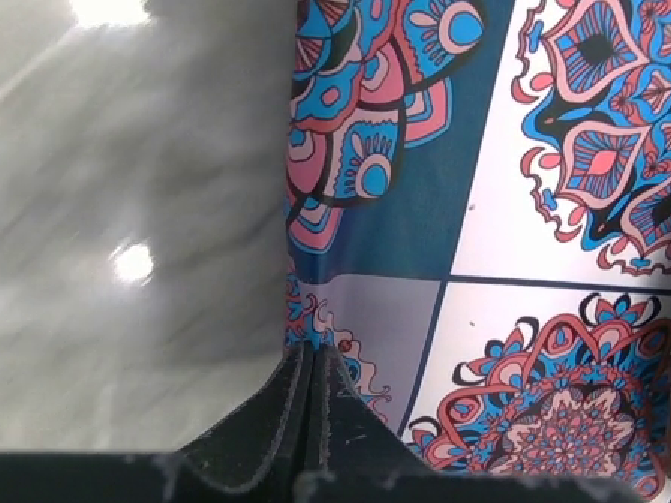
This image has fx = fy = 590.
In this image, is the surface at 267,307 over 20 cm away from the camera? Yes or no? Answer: no
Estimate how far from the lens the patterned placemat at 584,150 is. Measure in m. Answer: Approximately 0.142 m.
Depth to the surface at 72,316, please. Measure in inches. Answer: 5.6 in from the camera.
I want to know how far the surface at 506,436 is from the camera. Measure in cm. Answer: Roughly 17.1 cm from the viewpoint.
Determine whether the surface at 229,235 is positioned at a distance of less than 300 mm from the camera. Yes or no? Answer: yes
